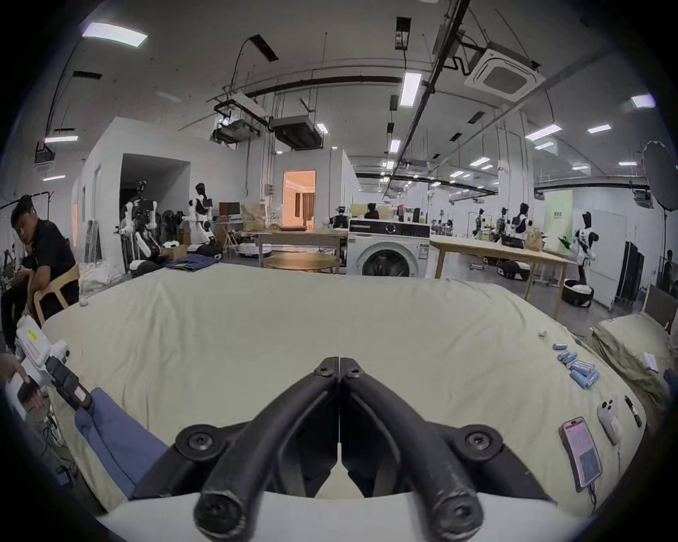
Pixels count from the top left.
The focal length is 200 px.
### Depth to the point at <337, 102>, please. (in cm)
546.2cm.

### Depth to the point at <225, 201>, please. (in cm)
506.1cm.

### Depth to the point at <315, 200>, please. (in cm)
618.6cm.

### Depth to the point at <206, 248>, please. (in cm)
317.8cm.

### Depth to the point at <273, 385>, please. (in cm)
30.5cm.

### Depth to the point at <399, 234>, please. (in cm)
132.8cm.

